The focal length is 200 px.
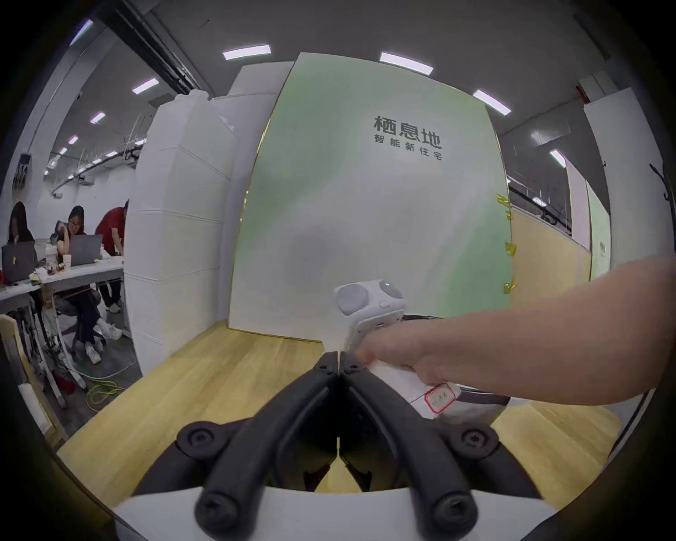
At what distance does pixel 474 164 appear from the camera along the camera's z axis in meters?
0.70

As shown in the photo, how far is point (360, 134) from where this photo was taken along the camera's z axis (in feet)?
2.13

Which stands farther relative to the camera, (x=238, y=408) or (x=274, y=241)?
(x=274, y=241)

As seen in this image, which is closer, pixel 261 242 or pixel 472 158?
pixel 261 242

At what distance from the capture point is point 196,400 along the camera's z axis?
0.26 meters

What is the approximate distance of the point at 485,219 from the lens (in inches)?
27.37

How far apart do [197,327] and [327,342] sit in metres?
0.42

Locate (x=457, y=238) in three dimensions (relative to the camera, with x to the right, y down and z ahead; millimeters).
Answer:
(459, -124, 677)

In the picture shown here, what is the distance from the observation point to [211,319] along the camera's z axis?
22.69 inches

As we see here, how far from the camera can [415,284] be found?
0.66 metres

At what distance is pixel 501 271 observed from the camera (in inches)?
27.47

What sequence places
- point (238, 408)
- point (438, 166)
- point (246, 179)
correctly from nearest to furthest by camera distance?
point (238, 408)
point (246, 179)
point (438, 166)

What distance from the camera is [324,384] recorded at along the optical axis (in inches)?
3.10

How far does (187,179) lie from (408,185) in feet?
2.29

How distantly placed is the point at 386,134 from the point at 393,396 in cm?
85.6

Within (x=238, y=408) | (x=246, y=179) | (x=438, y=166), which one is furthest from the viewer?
(x=438, y=166)

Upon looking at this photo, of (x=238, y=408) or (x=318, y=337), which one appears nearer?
(x=238, y=408)

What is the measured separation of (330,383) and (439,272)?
2.271 ft

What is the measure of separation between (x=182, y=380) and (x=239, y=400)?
142 millimetres

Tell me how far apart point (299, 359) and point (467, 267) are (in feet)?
2.23

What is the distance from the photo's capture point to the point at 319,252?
0.63m

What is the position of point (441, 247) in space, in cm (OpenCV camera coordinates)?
(37.7, -8.7, 66.8)

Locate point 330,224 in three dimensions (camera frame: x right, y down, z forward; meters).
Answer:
(-0.025, -0.150, 0.630)
